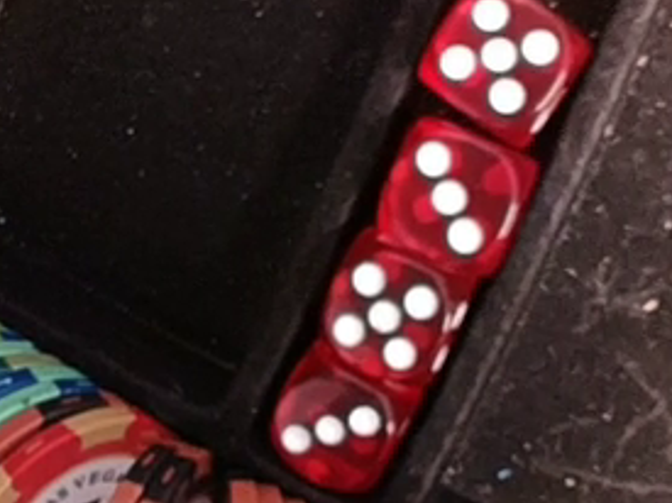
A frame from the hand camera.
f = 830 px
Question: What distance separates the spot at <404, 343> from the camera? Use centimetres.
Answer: 10.0 cm

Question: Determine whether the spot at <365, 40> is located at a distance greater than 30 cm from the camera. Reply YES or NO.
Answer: NO

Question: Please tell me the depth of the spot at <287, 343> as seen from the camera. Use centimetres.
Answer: 10.6 cm

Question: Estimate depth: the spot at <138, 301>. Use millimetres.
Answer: 126 mm

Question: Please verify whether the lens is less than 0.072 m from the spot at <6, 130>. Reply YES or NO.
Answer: NO

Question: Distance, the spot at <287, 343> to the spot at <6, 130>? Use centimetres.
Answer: 6.3 cm

